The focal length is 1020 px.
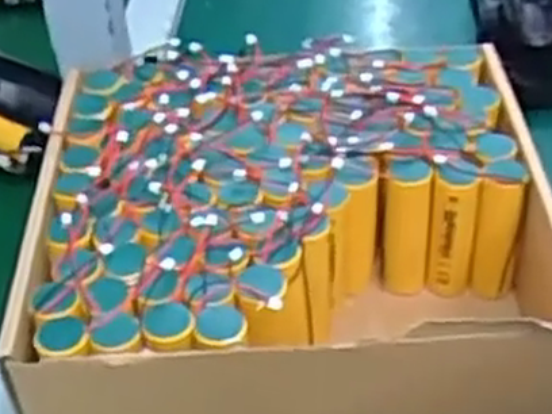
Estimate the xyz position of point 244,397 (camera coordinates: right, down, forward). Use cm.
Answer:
(-1.3, 7.8, 41.6)

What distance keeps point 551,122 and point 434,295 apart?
0.603ft

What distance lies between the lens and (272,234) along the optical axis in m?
0.452

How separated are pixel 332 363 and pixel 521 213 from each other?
0.142m

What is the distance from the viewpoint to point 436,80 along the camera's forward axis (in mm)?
545

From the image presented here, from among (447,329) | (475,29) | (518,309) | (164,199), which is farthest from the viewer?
(475,29)

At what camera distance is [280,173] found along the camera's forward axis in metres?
0.488

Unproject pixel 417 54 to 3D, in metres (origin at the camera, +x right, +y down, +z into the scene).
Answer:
(0.079, -0.085, 0.578)

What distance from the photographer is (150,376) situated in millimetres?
404

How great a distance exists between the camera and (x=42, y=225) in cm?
47.1

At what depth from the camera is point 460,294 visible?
1.705 feet

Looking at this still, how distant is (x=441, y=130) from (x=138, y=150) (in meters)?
0.151

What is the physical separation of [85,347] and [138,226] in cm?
7.8

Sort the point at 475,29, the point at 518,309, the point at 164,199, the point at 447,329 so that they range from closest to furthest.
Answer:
the point at 447,329 → the point at 164,199 → the point at 518,309 → the point at 475,29

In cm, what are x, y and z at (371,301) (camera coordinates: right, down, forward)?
(4.9, 4.9, 52.4)

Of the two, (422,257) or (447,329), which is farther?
(422,257)

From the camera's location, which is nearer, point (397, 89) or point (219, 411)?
point (219, 411)

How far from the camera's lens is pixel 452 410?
42.9 centimetres

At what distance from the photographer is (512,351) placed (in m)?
0.404

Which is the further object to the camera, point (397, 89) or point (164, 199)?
point (397, 89)

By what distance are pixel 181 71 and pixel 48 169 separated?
0.098m

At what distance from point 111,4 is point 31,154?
10.2cm

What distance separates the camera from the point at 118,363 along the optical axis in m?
0.400
